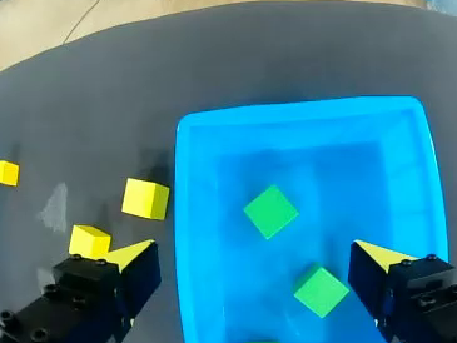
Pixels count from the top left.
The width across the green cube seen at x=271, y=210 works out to 29 millimeters.
